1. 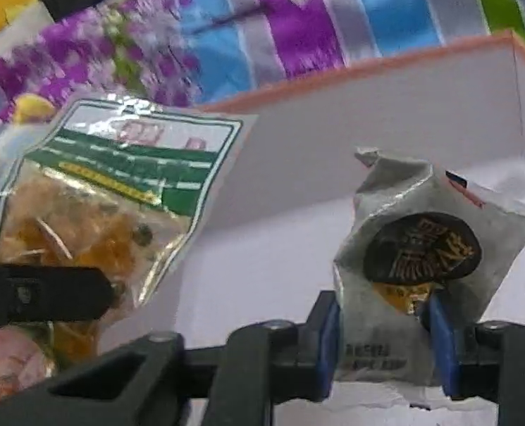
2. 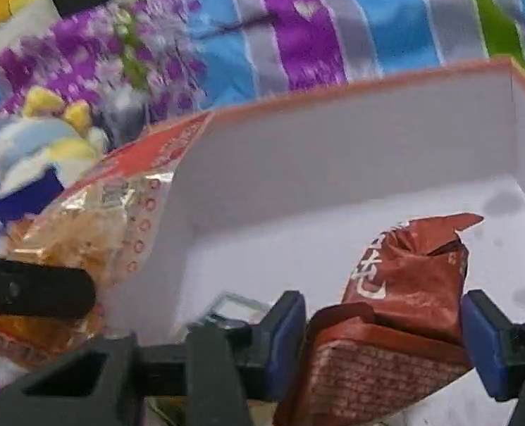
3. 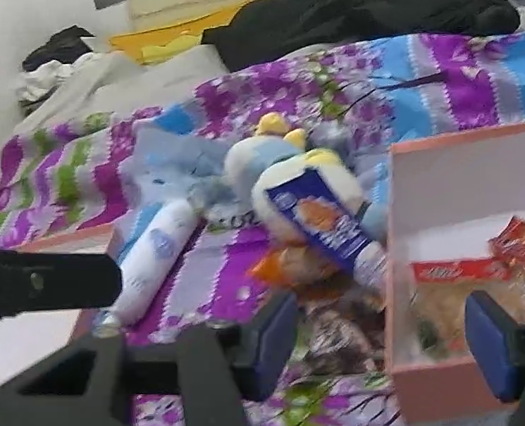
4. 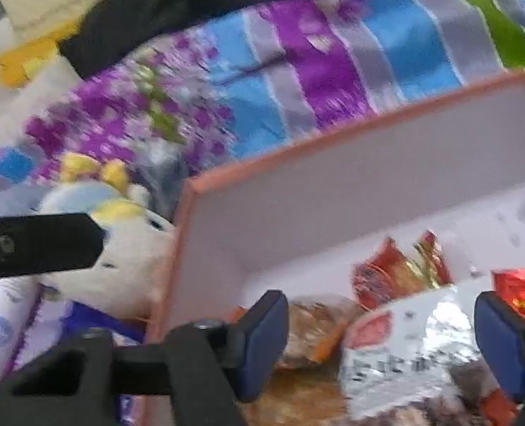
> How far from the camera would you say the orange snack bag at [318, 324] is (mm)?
Depth: 370 mm.
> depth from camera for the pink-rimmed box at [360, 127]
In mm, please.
Maybe 420 mm.
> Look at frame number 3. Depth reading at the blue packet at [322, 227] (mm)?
It's roughly 501 mm from the lens.
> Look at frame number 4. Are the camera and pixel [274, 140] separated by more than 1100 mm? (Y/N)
N
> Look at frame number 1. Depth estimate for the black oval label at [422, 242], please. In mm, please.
The depth is 141 mm.
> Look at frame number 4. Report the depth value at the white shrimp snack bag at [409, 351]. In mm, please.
Its depth is about 299 mm.
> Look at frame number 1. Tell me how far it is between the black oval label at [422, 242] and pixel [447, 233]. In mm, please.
Roughly 7 mm in a straight line.
